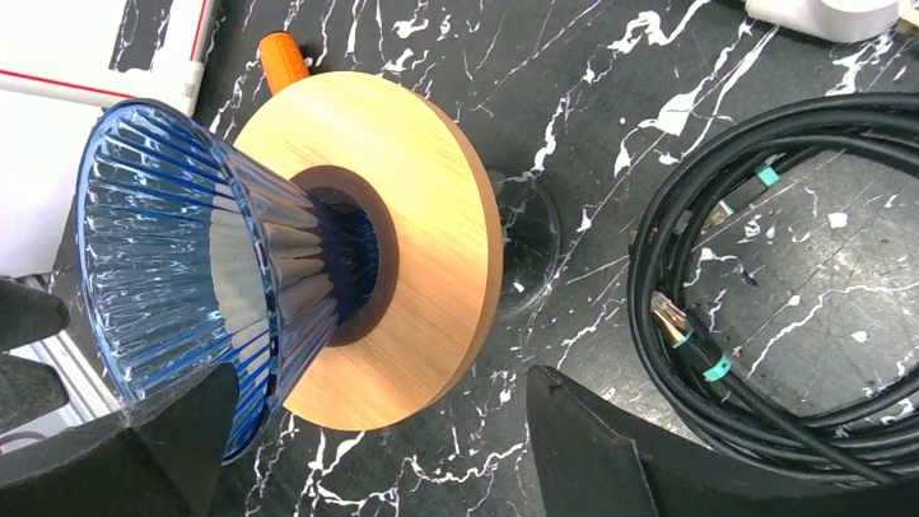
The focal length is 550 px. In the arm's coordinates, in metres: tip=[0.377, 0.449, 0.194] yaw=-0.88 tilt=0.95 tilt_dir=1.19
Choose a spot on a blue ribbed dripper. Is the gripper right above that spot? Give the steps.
Blue ribbed dripper: pixel (231, 268)
Going straight down, the gripper lands at: (424, 363)
Gap right in the picture ≈ -0.059 m
Gap up in the picture ≈ 0.029 m
Picture right, in the arm's axes = (cos(yaw), sin(yaw)) = (cos(-0.88), sin(-0.88)) = (0.637, -0.771)
Picture up, in the arm's axes = (-sin(yaw), cos(yaw)) = (0.771, 0.637)
Move = gap right · picture right + gap up · picture up = -0.059 · (0.637, -0.771) + 0.029 · (0.771, 0.637) = (-0.015, 0.064) m
New position = tip + move = (0.377, 0.449) + (-0.015, 0.064) = (0.362, 0.513) m
Length of the move = √((-0.015)² + 0.064²) = 0.066 m
Lined up (within 0.02 m)? 0.066 ≥ 0.02, so no
